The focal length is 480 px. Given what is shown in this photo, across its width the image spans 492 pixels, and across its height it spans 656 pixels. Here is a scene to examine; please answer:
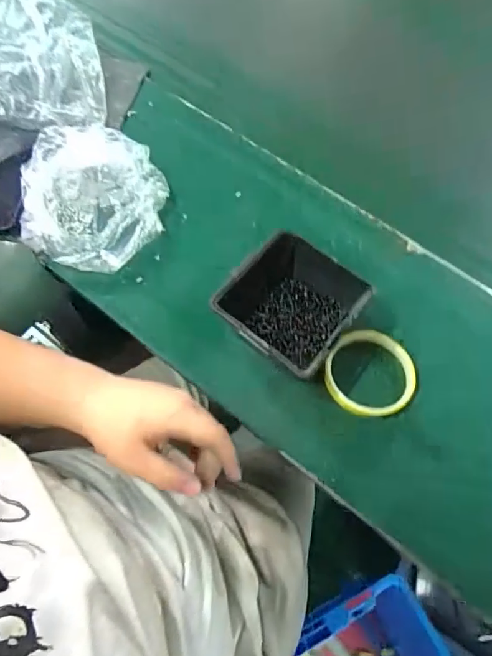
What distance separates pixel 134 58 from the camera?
693 millimetres

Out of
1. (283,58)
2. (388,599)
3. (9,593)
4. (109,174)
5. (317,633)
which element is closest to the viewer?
(9,593)

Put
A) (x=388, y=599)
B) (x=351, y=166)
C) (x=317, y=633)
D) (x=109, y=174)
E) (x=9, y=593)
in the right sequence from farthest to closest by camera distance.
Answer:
(x=388, y=599)
(x=351, y=166)
(x=317, y=633)
(x=109, y=174)
(x=9, y=593)

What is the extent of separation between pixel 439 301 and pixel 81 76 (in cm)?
55.5

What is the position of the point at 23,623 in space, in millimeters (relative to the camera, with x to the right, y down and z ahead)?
(-109, 145, 233)

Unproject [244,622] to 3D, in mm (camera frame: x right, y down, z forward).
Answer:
(-1, 282, 455)

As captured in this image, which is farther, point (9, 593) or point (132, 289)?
point (132, 289)

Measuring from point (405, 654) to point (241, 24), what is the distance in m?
1.64

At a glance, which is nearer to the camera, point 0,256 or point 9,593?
point 9,593

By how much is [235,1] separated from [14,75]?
0.94 m

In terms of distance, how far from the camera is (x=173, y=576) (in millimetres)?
402

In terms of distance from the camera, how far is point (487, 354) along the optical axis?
1.658 ft

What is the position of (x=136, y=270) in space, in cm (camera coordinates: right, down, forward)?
(-12.2, -6.4, 52.7)

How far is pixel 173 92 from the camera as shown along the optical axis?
660 millimetres

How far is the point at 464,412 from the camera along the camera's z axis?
0.49 m

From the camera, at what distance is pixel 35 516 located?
32.4 cm

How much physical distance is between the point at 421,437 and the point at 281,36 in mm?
1346

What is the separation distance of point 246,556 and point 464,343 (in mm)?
321

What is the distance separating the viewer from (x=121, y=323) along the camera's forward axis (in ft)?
1.67

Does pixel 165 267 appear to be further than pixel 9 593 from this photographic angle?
Yes

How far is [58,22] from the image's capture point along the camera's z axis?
64.5 cm

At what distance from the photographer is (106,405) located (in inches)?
15.30

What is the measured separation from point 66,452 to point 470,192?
837 mm
